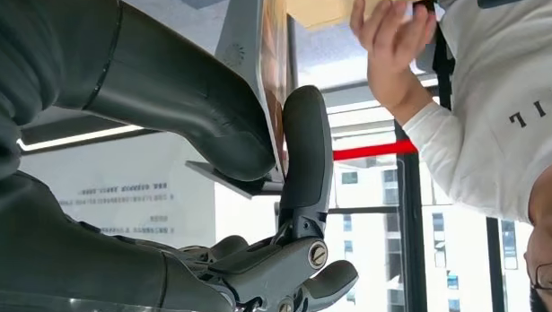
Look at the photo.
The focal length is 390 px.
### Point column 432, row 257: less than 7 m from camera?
Yep.

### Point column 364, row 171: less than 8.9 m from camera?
Yep.

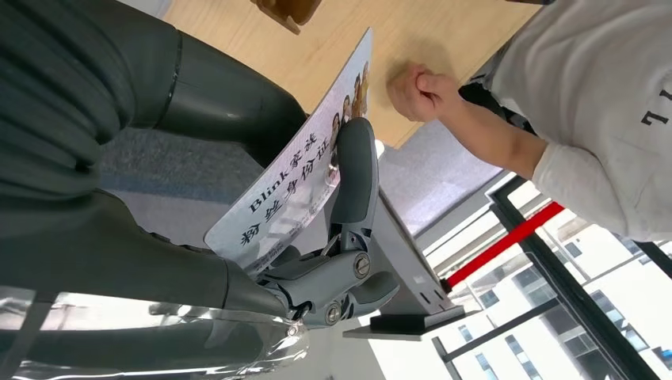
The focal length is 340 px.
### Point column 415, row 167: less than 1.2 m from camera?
Nope.

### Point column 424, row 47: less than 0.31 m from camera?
Nope.

